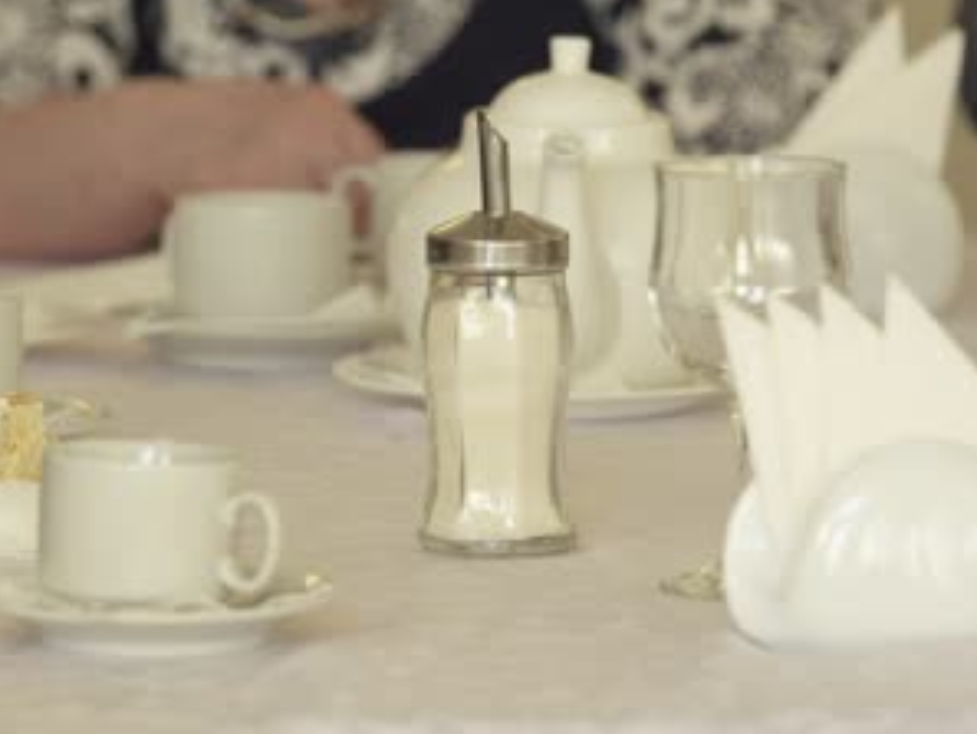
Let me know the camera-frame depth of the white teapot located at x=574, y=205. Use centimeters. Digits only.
228
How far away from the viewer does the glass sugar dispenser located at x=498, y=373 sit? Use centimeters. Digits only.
201
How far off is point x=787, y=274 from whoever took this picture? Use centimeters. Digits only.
201
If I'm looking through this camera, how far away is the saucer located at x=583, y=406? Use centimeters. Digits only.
230
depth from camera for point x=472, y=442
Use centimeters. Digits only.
201
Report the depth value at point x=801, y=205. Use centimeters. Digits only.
202
